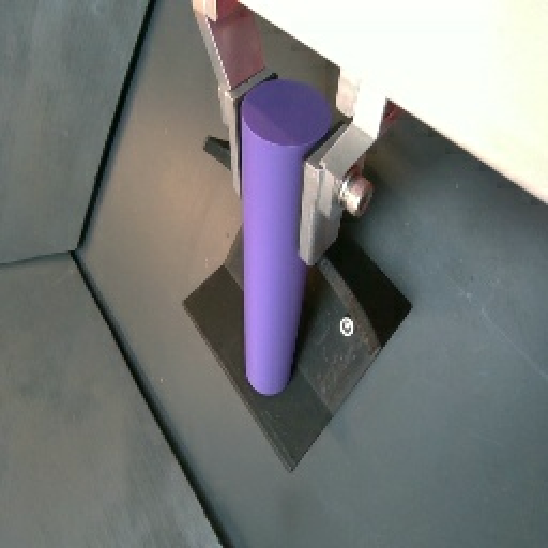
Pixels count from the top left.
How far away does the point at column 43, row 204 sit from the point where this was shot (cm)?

approx. 35.8 centimetres

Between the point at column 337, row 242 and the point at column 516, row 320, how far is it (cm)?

approx. 9.8 centimetres

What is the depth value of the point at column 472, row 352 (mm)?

approx. 185 millimetres

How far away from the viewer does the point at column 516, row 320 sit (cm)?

approx. 17.3 centimetres

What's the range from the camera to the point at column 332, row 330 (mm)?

approx. 221 millimetres

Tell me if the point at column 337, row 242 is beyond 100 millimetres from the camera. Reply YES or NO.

YES

